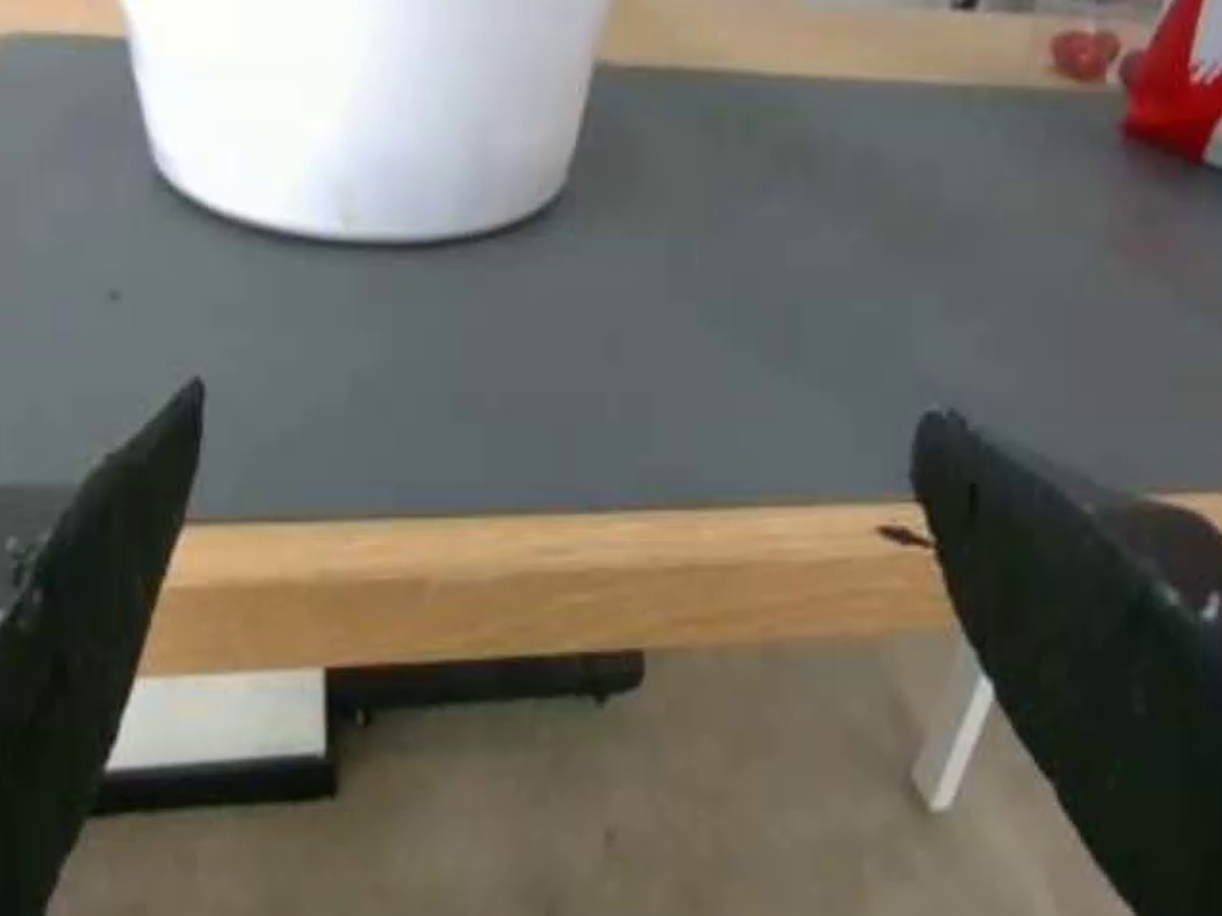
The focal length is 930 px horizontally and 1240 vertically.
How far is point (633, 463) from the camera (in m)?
0.267
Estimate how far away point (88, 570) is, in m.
0.098
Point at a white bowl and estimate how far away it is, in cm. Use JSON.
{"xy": [366, 23], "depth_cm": 31.4}
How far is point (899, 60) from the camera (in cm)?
69.3
